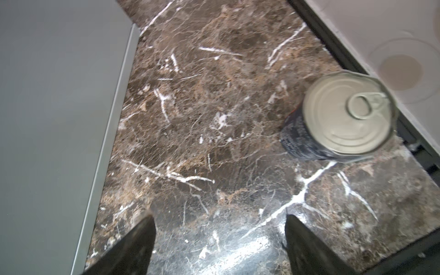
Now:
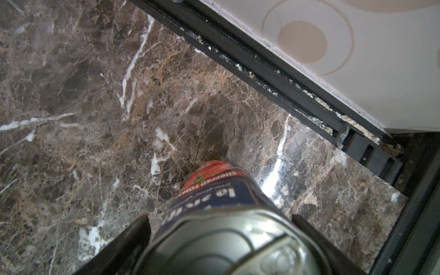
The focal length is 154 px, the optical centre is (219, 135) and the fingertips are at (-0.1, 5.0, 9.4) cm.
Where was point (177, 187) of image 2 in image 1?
[279, 116]
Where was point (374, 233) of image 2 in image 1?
[416, 224]
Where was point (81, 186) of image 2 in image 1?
[228, 91]
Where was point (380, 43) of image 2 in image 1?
out of view
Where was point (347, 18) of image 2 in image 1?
out of view
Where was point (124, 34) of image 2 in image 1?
[285, 27]
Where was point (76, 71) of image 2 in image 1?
[253, 36]
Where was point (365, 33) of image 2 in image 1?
out of view
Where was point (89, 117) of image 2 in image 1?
[248, 60]
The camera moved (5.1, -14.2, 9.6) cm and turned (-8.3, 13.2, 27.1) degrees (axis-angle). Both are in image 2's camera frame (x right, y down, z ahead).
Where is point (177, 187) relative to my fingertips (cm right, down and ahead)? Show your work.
Same point in image 1: (279, 116)
Lens distortion: small
Without the rotation = (279, 116) rotated by (8.3, -13.2, -27.1) degrees = (224, 78)
Disparity in y = 78 − 187 = -109 px
Pixels from centre = 78 − 135 = -57 px
Depth = (focal length × move down − pixels from centre × move ahead) ÷ disparity = (154 × (-14.2) − (-57) × 9.6) ÷ (-109) = (-2186.8 − (-547.2)) ÷ (-109) = -1639.6 ÷ (-109) = 15.0 cm
Right of the camera ≈ -4.1 cm
Down from the camera ≈ 4.7 cm
Offset = (right, down, depth) − fingertips = (-4.1, 4.7, 15.0) − (-0.1, 5.0, 9.4) = (-4.0, -0.3, 5.6) cm
Would closing now pinch that exact spot? no
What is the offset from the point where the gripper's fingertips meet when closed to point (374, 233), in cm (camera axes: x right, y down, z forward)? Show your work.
Same point in image 1: (416, 224)
Lens distortion: small
Without the rotation = (416, 224) rotated by (8.3, -13.2, -27.1) degrees = (349, 115)
Disparity in y = 115 − 233 = -118 px
Pixels from centre = 115 − 135 = -20 px
Depth = (focal length × move down − pixels from centre × move ahead) ÷ disparity = (154 × (-14.2) − (-20) × 9.6) ÷ (-118) = (-2186.8 − (-192)) ÷ (-118) = -1994.8 ÷ (-118) = 16.9 cm
Right of the camera ≈ 17.1 cm
Down from the camera ≈ 10.1 cm
Offset = (right, down, depth) − fingertips = (17.1, 10.1, 16.9) − (-0.1, 5.0, 9.4) = (17.2, 5.1, 7.5) cm
Would closing now pinch that exact spot? no
